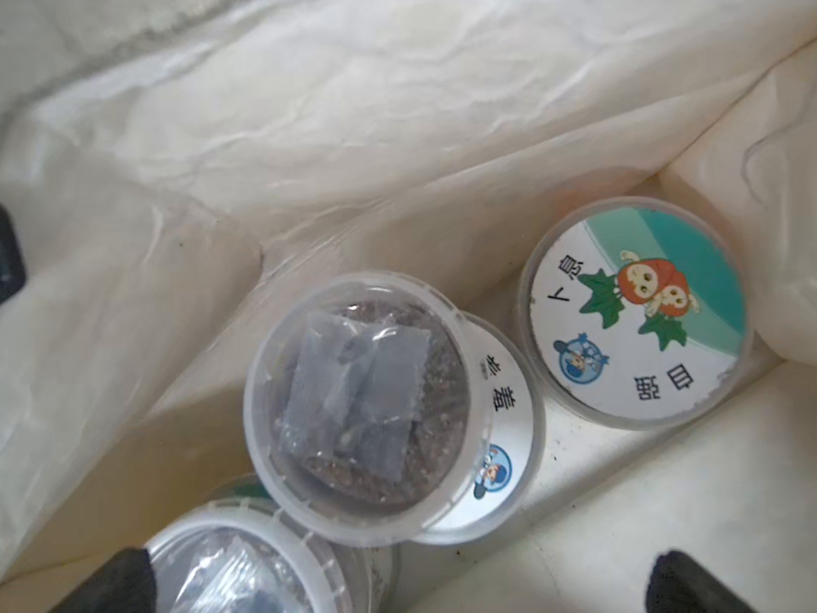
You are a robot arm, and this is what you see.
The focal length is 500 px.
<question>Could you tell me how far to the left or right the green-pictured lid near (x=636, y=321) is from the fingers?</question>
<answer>Roughly 8.8 centimeters right for the green-pictured lid near (x=636, y=321).</answer>
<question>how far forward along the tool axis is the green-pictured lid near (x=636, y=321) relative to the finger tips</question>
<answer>Around 10.1 centimeters to go.</answer>
